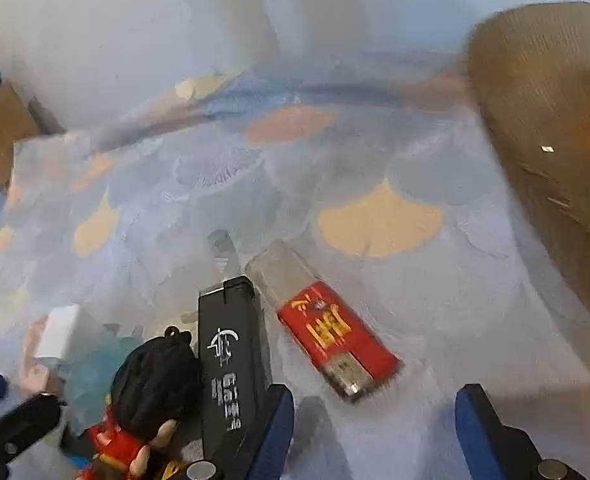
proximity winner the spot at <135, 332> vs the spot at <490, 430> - the spot at <490, 430>
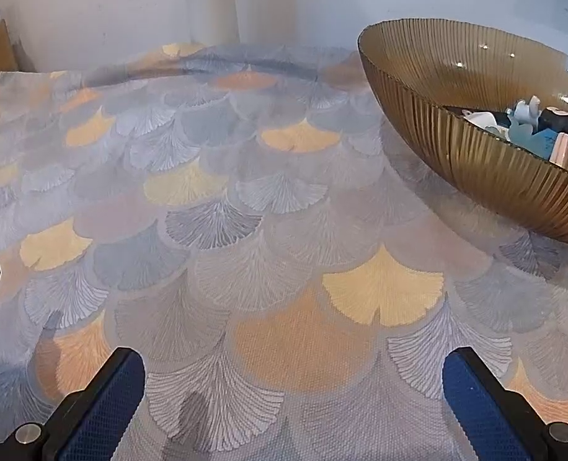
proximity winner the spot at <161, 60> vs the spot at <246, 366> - the spot at <246, 366>
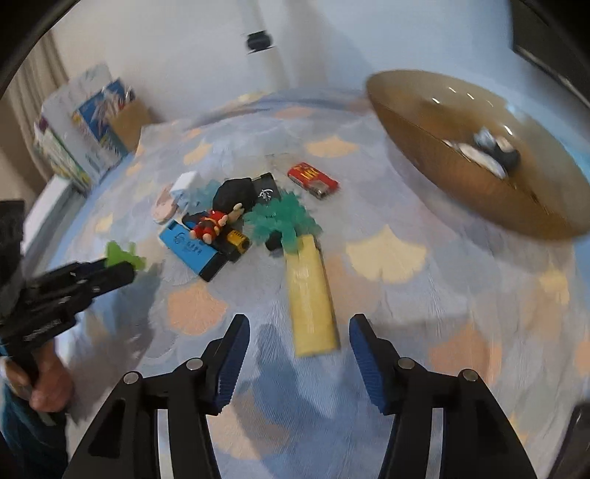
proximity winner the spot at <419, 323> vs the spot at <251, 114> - the spot at <419, 323>
